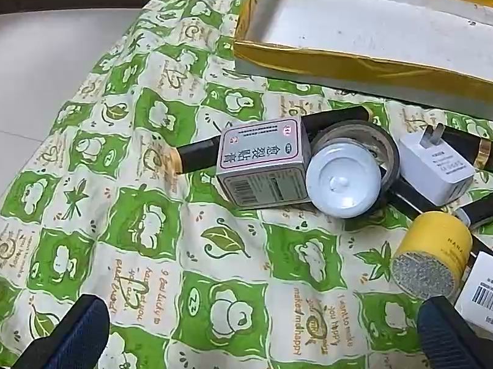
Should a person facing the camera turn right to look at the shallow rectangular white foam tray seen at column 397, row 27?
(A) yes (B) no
(B) no
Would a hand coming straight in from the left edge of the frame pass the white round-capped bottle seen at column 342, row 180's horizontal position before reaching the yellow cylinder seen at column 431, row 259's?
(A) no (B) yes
(B) yes
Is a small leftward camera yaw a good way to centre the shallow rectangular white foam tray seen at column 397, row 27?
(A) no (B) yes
(A) no
